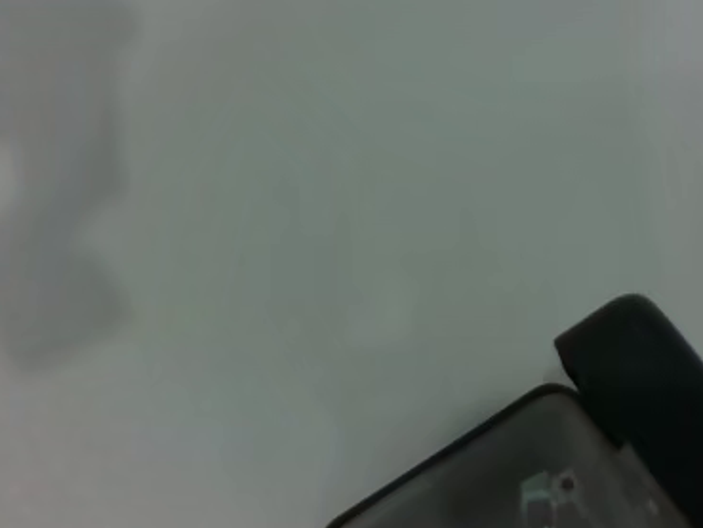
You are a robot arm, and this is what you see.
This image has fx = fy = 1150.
Q1. Does the spot at (692, 298) lie farther from the camera than the spot at (124, 507)?
(a) Yes
(b) No
A1. a

Q2. Distance between the spot at (77, 82) and the spot at (124, 507) please
(a) 0.056 metres
(b) 0.097 metres
A2. b

Q3. Along the viewing direction, how far away is the spot at (77, 82)?
(a) 0.435 metres
(b) 0.097 metres
(c) 0.263 metres
(d) 0.160 metres
A3. c

Q4. I want to know how far the spot at (359, 143) is from the camera.
(a) 0.588 metres
(b) 0.270 metres
(c) 1.282 metres
A4. b

